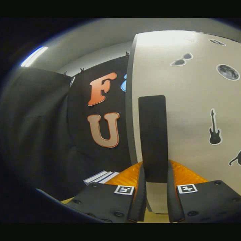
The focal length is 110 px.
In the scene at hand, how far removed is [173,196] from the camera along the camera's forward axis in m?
0.051

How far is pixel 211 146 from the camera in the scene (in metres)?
0.102

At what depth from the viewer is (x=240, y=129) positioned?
80mm

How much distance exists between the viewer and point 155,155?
0.103 metres

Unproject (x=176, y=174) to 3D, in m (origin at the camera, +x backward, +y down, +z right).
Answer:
(-0.081, 0.058, 0.048)

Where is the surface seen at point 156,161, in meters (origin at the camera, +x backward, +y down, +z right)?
(-0.103, 0.049, 0.036)

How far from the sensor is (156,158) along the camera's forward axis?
0.338ft

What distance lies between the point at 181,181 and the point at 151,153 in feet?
0.150

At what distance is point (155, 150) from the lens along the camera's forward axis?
0.103 m

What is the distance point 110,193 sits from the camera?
0.060 meters

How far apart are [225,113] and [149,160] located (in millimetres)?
123

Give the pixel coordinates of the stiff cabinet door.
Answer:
[207,100]

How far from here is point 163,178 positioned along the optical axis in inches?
3.88
